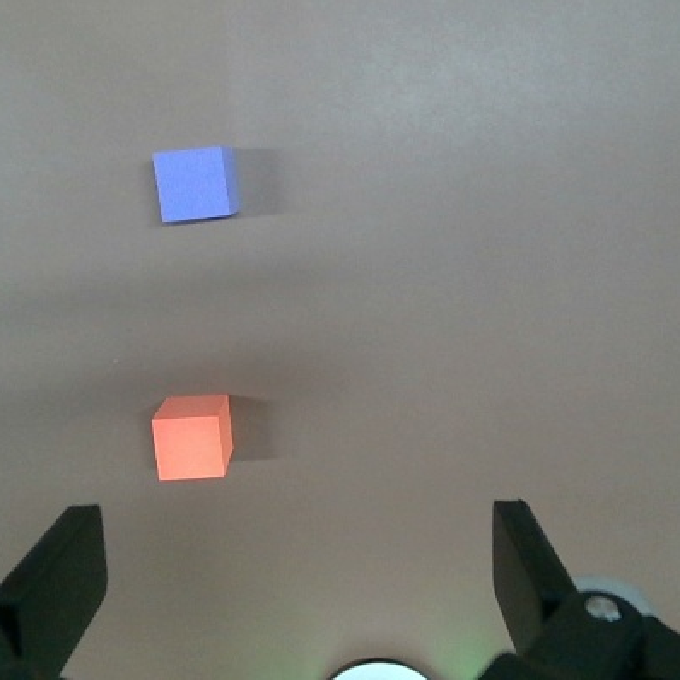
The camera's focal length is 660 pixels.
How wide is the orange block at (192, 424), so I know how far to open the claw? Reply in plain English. Around 7.1cm across.
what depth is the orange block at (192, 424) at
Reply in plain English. I'd say 60.8cm.
